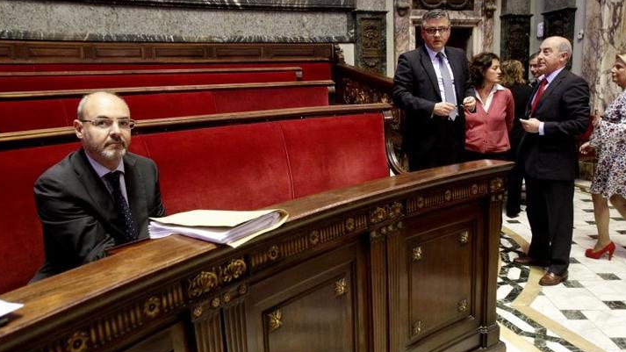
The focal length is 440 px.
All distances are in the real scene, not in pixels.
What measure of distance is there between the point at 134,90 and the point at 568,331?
2497 mm

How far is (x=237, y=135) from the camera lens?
68.7 inches

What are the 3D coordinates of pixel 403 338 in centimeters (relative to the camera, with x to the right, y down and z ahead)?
(30, 55, 152)

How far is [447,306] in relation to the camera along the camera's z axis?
5.44 feet

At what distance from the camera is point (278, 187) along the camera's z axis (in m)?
1.84

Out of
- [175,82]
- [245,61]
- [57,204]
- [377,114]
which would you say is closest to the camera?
[57,204]

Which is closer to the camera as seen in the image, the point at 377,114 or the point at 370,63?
the point at 377,114

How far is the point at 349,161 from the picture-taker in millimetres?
2060

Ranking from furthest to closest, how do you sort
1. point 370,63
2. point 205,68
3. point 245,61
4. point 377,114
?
point 370,63
point 245,61
point 205,68
point 377,114

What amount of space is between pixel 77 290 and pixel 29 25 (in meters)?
4.27

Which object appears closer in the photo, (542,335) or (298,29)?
(542,335)

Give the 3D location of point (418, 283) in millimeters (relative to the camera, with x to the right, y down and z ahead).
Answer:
(364, 371, 1553)

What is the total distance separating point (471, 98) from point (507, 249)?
4.75ft

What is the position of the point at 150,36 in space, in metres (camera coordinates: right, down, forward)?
(-1.73, -1.48, 4.61)

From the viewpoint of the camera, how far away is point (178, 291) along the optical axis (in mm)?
881

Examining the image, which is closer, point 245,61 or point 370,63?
point 245,61

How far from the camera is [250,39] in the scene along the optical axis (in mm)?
5162

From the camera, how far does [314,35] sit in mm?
5520

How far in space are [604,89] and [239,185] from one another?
5261 mm

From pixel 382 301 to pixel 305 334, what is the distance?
323 millimetres

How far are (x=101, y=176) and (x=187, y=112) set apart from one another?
1314 mm

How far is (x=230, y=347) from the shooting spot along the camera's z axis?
1003 millimetres

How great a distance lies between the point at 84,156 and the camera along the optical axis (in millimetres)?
1282
